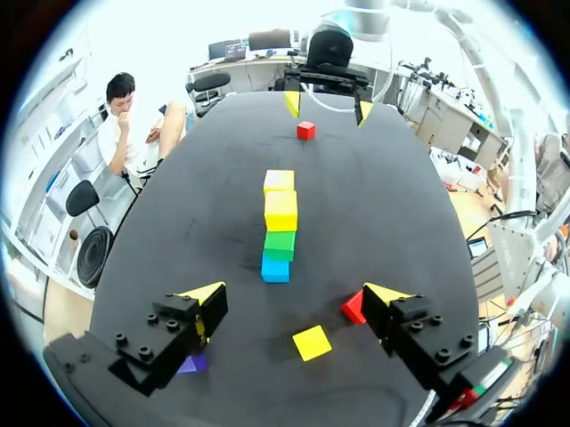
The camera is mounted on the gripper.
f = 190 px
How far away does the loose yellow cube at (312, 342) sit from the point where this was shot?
158 mm
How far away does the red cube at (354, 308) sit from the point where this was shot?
178 mm
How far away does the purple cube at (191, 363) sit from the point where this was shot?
134 mm
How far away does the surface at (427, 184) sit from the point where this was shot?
330 mm
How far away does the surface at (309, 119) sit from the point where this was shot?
462 mm
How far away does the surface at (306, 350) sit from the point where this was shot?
153 mm
